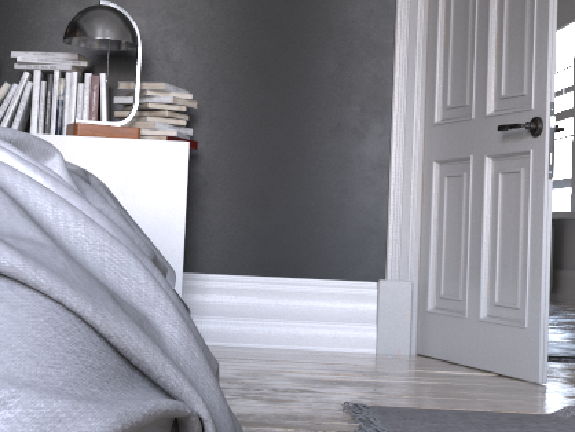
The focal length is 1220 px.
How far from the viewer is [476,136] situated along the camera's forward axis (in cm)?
527

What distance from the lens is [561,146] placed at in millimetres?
13301

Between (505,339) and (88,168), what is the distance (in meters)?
1.82

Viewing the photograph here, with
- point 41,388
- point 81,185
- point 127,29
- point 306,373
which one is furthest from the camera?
point 127,29

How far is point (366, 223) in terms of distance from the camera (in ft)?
18.8

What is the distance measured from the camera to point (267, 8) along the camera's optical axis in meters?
5.71

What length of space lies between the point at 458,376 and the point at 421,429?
153 centimetres

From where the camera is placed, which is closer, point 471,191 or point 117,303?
point 117,303

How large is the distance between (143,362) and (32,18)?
408cm

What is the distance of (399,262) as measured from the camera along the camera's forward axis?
5.71 m

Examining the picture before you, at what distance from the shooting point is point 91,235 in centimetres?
194

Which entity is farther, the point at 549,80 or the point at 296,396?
the point at 549,80

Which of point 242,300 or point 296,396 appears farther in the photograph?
point 242,300

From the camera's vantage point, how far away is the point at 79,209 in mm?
1948

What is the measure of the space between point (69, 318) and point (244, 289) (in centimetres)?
393

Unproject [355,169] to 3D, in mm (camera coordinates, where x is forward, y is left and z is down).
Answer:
(5729, -318, -218)

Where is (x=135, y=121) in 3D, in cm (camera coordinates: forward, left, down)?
(525, 66, -41)

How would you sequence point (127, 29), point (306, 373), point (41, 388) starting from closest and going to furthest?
1. point (41, 388)
2. point (306, 373)
3. point (127, 29)

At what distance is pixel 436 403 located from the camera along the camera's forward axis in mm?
4005

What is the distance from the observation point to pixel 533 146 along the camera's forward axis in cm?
483

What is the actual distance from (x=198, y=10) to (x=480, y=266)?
1771 mm

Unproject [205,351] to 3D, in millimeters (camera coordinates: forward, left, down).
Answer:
(2112, 141, 232)

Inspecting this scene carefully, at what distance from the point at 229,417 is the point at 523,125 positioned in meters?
2.97
